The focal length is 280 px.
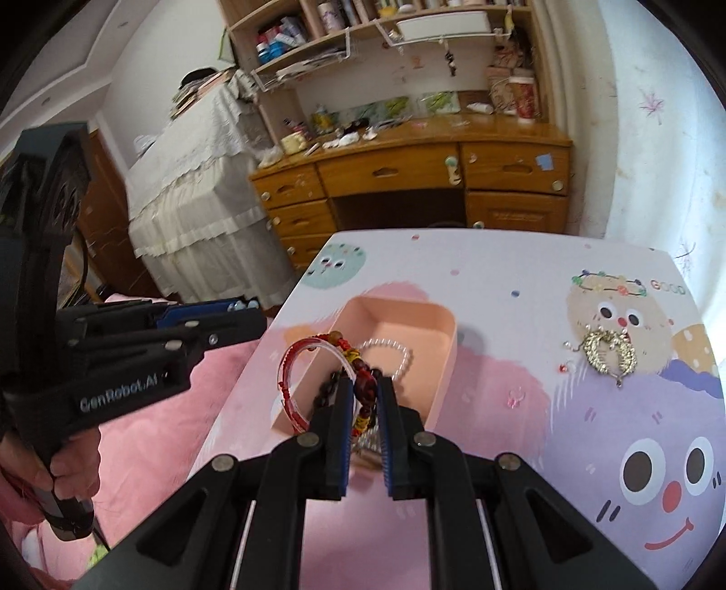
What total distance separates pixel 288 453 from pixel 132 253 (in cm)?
351.2

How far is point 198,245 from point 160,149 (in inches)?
28.02

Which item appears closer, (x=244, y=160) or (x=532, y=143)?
(x=532, y=143)

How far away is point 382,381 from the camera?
0.12 meters

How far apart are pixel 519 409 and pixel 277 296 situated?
1.33 m

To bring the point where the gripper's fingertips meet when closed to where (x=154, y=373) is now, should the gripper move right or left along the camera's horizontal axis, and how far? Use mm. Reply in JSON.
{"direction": "left", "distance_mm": 75}

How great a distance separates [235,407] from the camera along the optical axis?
1.028 ft

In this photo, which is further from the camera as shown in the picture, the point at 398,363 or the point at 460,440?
the point at 398,363

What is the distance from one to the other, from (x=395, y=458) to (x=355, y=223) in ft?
3.58

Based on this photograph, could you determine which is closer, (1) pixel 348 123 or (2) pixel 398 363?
(2) pixel 398 363

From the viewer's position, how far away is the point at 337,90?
1047mm

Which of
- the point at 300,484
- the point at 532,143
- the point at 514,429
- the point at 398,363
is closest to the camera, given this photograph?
the point at 300,484

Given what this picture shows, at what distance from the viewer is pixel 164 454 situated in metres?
0.43

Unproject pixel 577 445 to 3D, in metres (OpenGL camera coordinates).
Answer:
(0.191, -0.120, -0.173)

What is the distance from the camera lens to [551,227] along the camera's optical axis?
0.71 metres

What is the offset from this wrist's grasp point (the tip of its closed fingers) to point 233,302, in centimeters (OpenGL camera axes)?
(-8.3, 4.3, -3.2)

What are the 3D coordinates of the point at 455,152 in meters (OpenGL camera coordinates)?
(0.262, 0.462, -0.676)

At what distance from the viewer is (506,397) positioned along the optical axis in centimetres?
23.3

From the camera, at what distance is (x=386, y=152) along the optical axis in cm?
75.3

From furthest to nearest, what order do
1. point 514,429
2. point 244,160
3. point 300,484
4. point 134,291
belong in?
point 134,291 > point 244,160 > point 514,429 > point 300,484

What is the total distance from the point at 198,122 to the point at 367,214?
0.98m

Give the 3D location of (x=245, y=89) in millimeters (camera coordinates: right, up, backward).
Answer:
(-522, 982, -838)

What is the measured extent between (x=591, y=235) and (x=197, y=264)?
1.79 meters

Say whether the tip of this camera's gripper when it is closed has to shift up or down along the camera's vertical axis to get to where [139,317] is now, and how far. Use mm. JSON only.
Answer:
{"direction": "up", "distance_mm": 33}

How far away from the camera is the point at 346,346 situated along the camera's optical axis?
133 millimetres

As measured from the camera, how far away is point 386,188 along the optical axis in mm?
856

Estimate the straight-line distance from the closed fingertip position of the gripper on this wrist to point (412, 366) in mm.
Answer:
166
